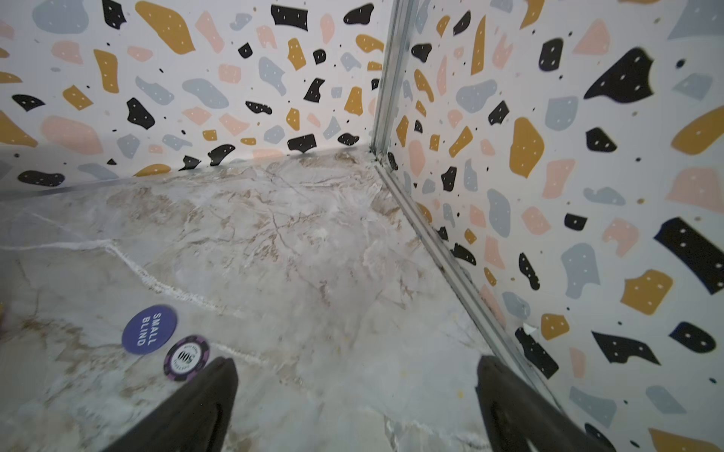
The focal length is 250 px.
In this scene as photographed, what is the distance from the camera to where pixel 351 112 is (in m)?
0.513

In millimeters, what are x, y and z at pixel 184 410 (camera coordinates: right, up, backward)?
(-47, -47, -69)

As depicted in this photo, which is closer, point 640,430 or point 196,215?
point 640,430

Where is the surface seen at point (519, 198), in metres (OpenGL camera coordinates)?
(0.200, 0.030, -0.313)

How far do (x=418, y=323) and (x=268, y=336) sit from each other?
0.576 feet

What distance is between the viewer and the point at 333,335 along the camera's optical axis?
0.951ft

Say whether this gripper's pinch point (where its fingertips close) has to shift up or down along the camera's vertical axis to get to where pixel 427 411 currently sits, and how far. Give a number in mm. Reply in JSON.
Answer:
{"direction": "down", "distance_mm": 124}

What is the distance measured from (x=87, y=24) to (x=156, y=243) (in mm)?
258

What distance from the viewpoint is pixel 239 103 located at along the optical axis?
1.395 feet

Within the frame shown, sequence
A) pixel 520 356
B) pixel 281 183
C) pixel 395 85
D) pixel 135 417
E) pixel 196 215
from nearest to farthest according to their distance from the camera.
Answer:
pixel 135 417 < pixel 520 356 < pixel 196 215 < pixel 281 183 < pixel 395 85

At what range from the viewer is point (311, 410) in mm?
244

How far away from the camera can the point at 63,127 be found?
360mm

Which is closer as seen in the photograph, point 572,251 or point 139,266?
point 572,251

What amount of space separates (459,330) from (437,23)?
1.339 feet

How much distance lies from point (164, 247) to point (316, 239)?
199 mm

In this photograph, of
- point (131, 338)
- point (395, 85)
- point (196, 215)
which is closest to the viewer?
point (131, 338)

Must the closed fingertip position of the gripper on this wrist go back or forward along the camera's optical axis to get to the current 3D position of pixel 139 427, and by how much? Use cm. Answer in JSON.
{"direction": "back", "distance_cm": 3.2}

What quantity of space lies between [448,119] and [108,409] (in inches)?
19.96

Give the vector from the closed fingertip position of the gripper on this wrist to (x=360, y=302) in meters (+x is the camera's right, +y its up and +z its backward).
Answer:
(0.004, -0.040, -0.223)

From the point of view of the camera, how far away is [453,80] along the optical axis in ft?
1.224

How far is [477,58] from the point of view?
33.3cm

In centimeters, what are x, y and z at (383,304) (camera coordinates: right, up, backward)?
(3.4, -9.4, -31.9)

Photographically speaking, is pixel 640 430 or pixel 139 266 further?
pixel 139 266

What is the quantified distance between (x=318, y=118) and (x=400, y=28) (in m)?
0.198

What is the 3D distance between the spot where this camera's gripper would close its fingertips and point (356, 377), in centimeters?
19.7

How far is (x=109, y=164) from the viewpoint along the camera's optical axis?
0.413 metres

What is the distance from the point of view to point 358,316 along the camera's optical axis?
0.307 metres
